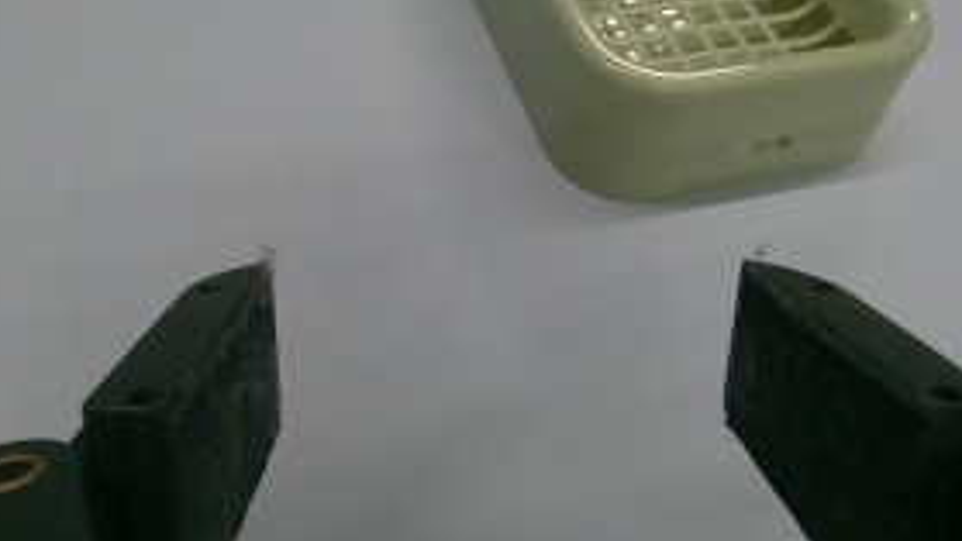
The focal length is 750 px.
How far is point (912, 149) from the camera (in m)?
0.186
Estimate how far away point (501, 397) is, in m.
0.145
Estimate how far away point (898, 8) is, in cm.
16.8
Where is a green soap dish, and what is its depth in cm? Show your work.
Position in the image: (687, 15)
Endpoints: (487, 31), (929, 31)
Apparent span = 929 − 487 = 442 px
Actual span ≈ 10.2 cm
Depth = focal length × actual span / apparent span = 750 × 10.2 / 442 = 17.3 cm
